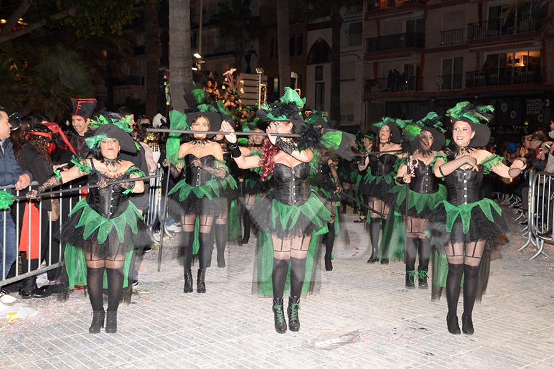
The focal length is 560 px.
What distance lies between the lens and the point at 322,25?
42.5 m

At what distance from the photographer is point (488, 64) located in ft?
107

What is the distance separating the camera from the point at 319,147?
19.6 ft

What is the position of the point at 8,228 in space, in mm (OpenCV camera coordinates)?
(-3016, 494, 6340)

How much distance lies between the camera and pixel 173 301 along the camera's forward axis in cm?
688

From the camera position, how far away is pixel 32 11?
15562 mm

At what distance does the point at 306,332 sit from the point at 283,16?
18078 millimetres

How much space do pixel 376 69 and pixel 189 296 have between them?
34383 mm

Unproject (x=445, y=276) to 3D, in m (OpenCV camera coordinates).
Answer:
(1.92, 1.05, 6.45)

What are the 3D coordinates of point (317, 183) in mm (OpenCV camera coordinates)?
(608, -14, 8516)

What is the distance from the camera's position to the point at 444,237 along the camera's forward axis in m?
5.93

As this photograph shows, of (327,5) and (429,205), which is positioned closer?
(429,205)

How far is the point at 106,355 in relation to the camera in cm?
504

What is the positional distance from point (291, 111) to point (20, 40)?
558 inches

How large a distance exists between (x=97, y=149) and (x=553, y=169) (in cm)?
902

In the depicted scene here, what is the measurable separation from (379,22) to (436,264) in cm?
3481

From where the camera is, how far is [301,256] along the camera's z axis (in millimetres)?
5957

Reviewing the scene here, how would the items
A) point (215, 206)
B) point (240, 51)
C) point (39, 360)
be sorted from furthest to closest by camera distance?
point (240, 51)
point (215, 206)
point (39, 360)

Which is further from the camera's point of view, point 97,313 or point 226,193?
point 226,193

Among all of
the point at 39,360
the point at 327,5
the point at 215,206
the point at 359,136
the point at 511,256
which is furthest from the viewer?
the point at 327,5

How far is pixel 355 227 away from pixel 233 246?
372cm

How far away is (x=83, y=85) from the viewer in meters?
13.4
